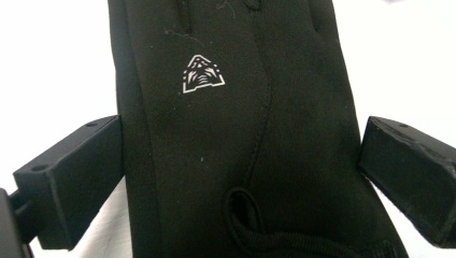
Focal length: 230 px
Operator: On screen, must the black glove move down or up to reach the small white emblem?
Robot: Up
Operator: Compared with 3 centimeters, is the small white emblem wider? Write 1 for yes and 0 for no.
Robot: 0
